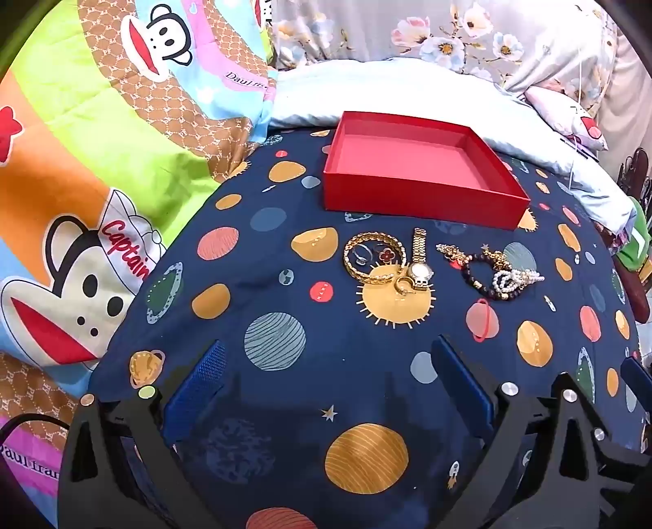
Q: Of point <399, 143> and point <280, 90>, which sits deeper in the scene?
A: point <280, 90>
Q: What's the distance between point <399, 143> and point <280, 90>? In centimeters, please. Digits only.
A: 41.5
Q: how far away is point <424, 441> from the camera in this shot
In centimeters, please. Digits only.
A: 13.1
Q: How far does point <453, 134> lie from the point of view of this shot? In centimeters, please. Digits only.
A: 38.4
